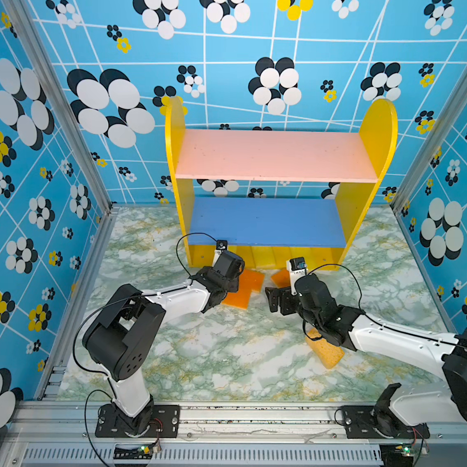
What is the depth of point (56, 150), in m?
0.945
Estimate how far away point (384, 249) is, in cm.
109.4
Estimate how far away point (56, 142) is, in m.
0.940
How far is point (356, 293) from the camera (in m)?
0.977
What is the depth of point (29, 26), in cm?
76.0
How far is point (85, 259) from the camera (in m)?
1.120
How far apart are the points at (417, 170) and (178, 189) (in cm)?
87.7
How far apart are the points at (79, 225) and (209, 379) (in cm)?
72.0
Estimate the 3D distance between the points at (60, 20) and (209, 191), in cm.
68.5
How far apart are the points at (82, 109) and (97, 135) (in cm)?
9.4
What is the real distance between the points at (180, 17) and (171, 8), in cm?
2.8
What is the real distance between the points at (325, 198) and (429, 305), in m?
0.529
